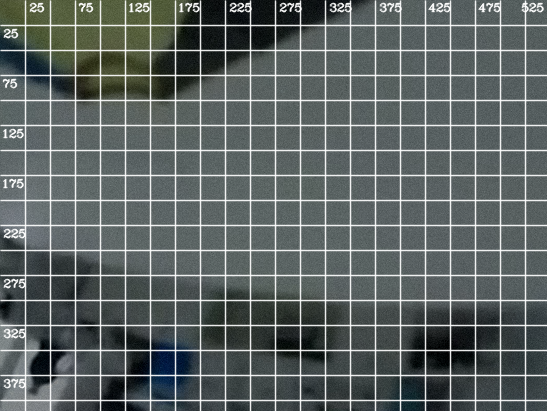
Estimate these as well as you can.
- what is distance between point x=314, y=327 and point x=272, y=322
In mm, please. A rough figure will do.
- 461 mm
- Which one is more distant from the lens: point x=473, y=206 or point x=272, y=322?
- point x=272, y=322
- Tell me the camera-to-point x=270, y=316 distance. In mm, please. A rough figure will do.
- 4543 mm
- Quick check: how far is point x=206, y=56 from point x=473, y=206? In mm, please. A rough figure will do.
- 466 mm
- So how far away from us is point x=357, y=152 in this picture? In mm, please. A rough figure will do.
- 560 mm
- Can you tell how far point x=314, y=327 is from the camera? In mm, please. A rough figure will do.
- 4651 mm
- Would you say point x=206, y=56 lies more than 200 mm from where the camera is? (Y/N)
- Y
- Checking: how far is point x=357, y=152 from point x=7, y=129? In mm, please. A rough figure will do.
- 568 mm
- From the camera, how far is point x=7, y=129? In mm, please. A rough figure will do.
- 643 mm
